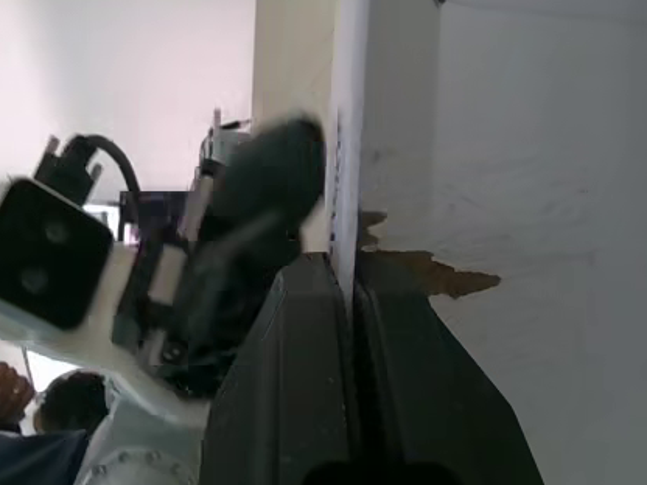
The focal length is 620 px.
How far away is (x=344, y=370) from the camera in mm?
75

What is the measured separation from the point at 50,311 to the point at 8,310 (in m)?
0.013

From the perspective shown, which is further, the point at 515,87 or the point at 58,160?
the point at 58,160

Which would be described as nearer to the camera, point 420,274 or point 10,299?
point 420,274

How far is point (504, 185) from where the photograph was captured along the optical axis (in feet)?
0.402

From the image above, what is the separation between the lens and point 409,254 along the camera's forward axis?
0.115 metres

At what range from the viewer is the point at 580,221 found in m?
0.127

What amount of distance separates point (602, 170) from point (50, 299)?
16.0cm

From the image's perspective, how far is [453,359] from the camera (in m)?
0.071

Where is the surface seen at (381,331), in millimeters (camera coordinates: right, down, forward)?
(7, 10, 74)

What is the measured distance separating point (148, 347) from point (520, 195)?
0.440 ft

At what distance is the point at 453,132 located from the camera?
120 mm

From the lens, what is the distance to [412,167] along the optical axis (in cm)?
11.5

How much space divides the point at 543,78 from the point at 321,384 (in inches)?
3.54

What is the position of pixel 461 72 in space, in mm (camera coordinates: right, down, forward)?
(27, -34, 122)

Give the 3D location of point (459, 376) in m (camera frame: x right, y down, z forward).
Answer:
(0.015, 0.015, 0.070)

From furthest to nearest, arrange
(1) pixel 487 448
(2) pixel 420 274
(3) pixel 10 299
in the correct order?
(3) pixel 10 299 → (2) pixel 420 274 → (1) pixel 487 448

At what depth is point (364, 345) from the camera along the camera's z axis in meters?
0.075

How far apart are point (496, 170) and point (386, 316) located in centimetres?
5.9

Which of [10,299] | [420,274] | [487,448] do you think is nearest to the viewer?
[487,448]

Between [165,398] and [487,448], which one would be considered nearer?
[487,448]

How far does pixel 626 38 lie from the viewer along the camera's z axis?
134mm

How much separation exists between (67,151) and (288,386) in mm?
183
